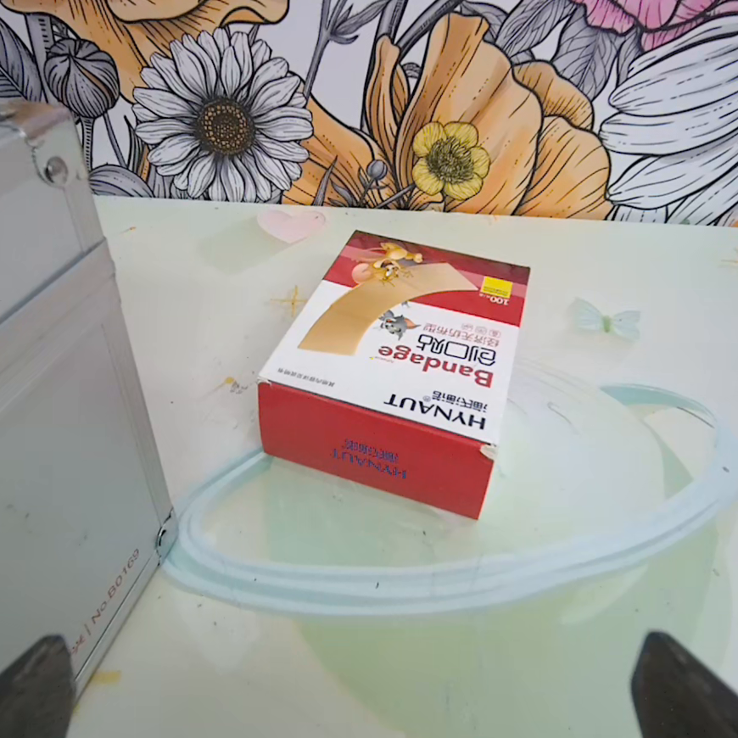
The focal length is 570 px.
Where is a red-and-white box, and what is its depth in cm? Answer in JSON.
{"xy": [387, 371], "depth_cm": 24.5}
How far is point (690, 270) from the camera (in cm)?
40.4
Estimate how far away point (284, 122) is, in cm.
41.3
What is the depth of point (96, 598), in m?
0.186
